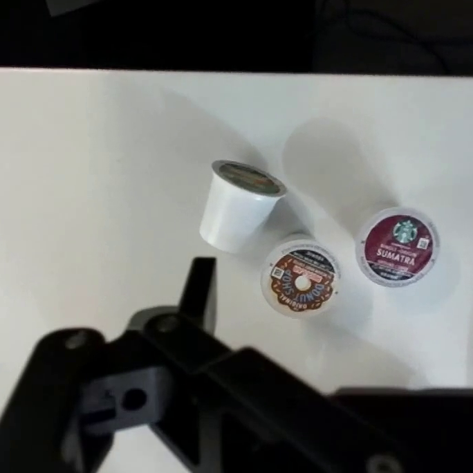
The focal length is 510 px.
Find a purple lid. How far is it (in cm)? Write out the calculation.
Location: (398, 247)
Edge pixels: (356, 251), (438, 243)
Apparent size = sqrt((438 - 356)^2 + (251 - 243)^2) = 82 px
Physical size ≈ 5.1 cm
Depth = focal length * physical size / apparent size = 510 * 5.1 / 82 = 31.7 cm
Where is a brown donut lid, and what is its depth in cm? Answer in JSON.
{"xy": [301, 279], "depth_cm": 31.7}
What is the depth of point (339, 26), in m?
1.16
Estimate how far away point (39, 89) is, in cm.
33.9
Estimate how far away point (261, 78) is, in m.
0.33
